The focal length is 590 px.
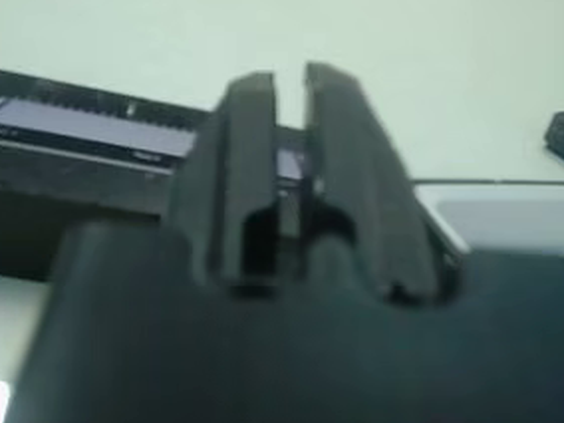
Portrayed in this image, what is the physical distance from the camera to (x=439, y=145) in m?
0.249

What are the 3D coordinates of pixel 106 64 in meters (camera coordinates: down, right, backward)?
(-0.060, -0.072, -0.236)

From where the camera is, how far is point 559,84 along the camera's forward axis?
36.0 cm

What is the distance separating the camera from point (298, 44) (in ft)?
1.008

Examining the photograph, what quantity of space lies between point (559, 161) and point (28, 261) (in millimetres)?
229

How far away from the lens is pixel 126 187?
13.4 cm

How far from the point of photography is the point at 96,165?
13.7 centimetres

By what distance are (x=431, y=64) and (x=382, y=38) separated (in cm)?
3.6

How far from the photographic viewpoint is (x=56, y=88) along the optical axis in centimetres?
16.1

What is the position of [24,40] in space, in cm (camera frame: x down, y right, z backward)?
(-7.0, -10.6, -23.4)

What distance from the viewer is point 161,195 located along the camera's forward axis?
13.5 cm

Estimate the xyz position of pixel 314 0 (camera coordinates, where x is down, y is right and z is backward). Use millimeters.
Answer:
(-141, 22, -379)

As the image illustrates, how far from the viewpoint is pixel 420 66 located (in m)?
0.325

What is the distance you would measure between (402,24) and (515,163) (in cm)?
16.9

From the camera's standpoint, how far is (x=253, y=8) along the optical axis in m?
0.336

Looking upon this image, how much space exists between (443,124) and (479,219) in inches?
4.05
